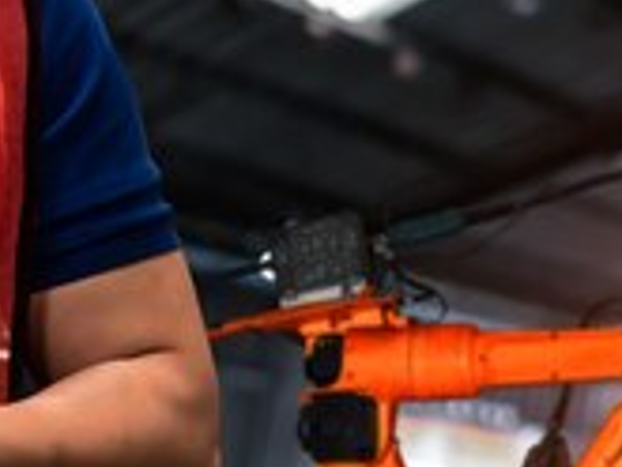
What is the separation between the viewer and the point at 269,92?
25.3 ft

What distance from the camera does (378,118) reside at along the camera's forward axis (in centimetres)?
812

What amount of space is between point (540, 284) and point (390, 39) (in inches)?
88.4

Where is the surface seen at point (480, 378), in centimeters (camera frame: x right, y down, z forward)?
(40, 35, 403)

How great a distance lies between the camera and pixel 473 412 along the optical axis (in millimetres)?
9483

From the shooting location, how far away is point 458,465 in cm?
922

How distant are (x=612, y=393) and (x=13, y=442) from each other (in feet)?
30.1

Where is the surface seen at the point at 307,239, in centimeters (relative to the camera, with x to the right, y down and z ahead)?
(-1, 1, 421)

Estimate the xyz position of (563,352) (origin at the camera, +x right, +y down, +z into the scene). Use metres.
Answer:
(0.61, 0.29, 4.07)

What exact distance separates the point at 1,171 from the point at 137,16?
6140 millimetres

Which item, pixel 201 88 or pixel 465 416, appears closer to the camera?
pixel 201 88

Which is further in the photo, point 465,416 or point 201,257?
point 465,416

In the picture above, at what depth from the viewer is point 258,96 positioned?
25.3 feet

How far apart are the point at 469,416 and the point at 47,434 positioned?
28.3ft

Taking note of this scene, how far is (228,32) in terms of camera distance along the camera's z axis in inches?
284

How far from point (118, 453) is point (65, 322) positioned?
117mm

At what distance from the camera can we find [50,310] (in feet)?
3.37

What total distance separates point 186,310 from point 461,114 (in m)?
7.27

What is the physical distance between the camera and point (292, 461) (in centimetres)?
1005
